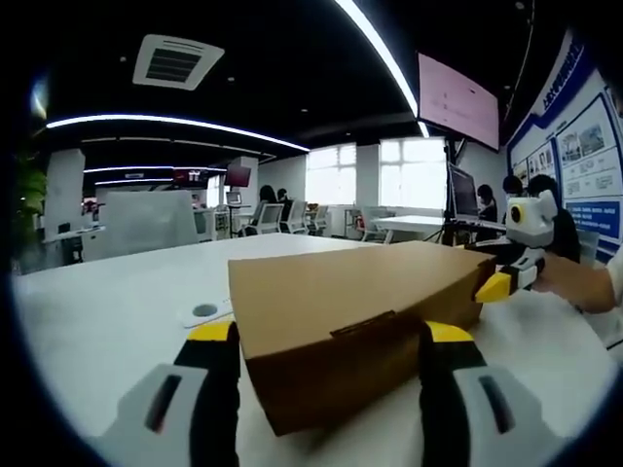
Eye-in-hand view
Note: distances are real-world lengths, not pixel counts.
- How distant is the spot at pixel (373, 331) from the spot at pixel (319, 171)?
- The actual distance between the spot at pixel (319, 171) and the spot at pixel (373, 331) is close to 5928 mm.
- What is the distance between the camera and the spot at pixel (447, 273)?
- From the lens, the spot at pixel (447, 273) is about 160 mm away.
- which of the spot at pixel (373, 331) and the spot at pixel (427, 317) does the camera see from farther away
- Checking the spot at pixel (373, 331) against the spot at pixel (427, 317), the farther from the camera turns out to be the spot at pixel (427, 317).
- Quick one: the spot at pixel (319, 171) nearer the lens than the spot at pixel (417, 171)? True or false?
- false
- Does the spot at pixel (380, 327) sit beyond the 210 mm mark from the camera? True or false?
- false
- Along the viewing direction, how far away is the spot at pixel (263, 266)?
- In this image, the depth of the spot at pixel (263, 266) is roughly 192 mm.
